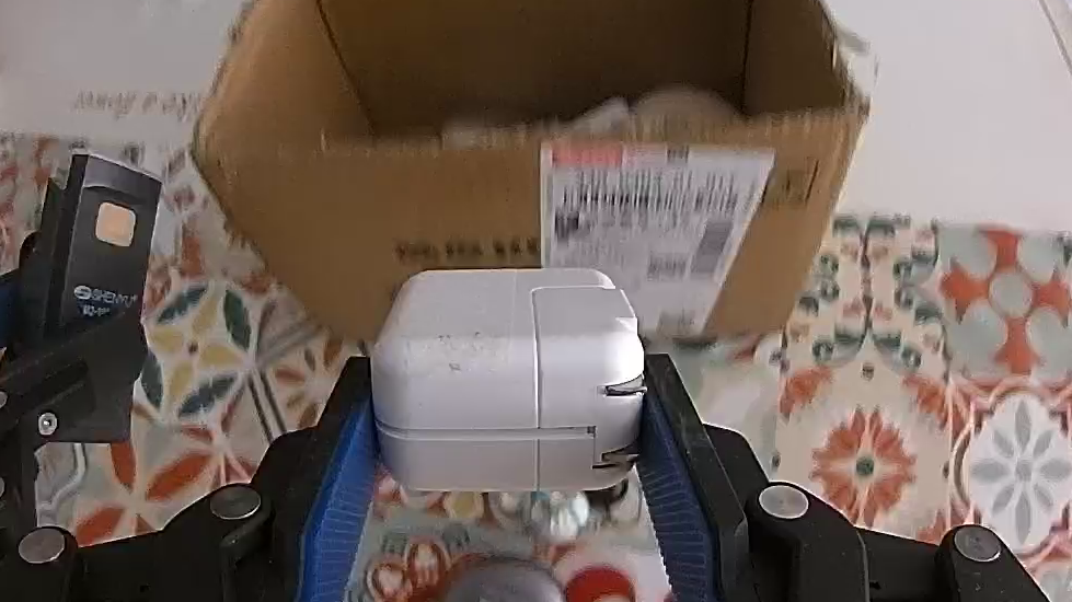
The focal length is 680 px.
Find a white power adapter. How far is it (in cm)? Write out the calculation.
Position in the image: (506, 380)
Endpoints: (371, 380), (642, 380)
Span in the image = 642 - 371 = 271 px
Physical span ~ 4.1 cm
Depth = focal length * physical span / span in the image = 680 * 4.1 / 271 = 10.3 cm
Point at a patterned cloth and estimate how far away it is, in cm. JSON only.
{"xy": [949, 375], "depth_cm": 27.9}
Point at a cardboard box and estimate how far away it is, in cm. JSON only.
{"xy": [372, 39], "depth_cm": 35.6}
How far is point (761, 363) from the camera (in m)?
0.305
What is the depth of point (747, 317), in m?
0.288
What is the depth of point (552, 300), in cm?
11.3
